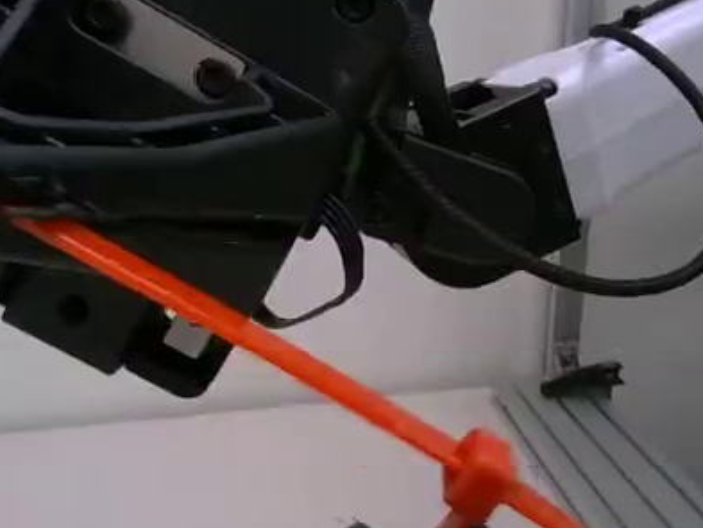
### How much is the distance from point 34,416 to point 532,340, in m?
0.661

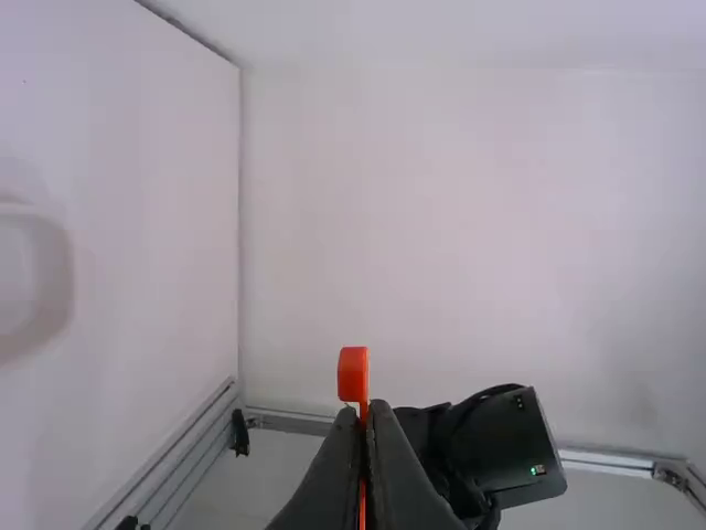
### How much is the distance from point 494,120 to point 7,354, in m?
0.848

